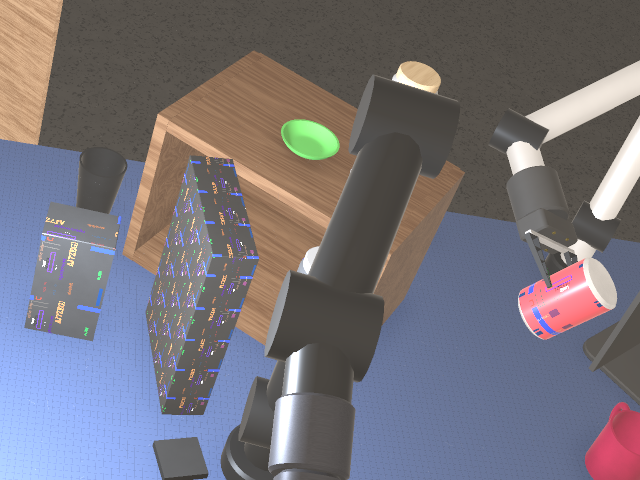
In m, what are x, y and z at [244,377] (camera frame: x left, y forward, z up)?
(0.100, 1.526, -0.183)

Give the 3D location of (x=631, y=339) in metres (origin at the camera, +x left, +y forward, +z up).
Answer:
(-0.426, 1.574, -0.136)

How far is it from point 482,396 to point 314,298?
719 millimetres

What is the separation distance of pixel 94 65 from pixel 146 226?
1.681 m

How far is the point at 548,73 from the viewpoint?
12.885 feet

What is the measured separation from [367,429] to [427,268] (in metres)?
0.370

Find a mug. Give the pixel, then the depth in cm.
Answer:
(611, 452), 154.2 cm

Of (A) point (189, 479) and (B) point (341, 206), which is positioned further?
(A) point (189, 479)

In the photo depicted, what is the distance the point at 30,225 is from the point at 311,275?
72.9cm

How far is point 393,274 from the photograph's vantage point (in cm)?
150.6

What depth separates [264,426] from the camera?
1.319m

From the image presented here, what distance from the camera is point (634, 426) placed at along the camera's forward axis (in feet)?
5.238

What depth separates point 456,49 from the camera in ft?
12.666

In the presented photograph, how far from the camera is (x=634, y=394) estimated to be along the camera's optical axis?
1.719 metres

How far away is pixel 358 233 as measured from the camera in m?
1.018

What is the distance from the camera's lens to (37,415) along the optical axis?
138.2 centimetres

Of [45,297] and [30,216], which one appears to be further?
[30,216]

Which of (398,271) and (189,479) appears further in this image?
(398,271)
